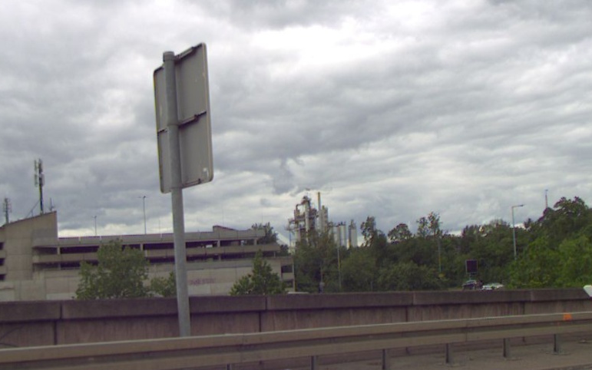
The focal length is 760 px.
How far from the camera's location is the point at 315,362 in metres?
9.26

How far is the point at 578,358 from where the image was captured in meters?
11.7

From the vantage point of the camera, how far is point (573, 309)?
12.5 m

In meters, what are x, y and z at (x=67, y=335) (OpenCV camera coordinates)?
(-2.48, 1.56, 7.94)

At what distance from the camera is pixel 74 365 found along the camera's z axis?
654 centimetres

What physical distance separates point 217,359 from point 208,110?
2.67 m

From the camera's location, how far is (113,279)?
37.7 metres

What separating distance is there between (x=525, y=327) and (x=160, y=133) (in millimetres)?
6002

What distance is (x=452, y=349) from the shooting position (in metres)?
12.4

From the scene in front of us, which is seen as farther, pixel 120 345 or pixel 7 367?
pixel 120 345

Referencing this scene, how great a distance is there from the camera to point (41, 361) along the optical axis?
20.8ft

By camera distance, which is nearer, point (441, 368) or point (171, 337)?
point (171, 337)

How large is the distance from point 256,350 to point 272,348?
23cm

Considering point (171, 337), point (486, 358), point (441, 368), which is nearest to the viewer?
point (171, 337)

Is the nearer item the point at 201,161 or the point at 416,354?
the point at 201,161

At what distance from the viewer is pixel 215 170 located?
8.71m

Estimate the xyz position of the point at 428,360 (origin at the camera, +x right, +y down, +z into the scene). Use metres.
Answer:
(1.86, 2.41, 11.12)

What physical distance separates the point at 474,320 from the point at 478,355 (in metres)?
1.32

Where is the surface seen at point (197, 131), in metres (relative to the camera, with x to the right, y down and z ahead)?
(-1.15, -0.60, 8.81)

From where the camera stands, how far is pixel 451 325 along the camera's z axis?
10560 mm

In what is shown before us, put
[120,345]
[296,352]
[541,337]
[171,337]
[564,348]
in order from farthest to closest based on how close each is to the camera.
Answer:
[541,337]
[564,348]
[296,352]
[171,337]
[120,345]

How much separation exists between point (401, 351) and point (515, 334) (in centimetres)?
163

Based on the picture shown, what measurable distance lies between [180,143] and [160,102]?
2.47 ft
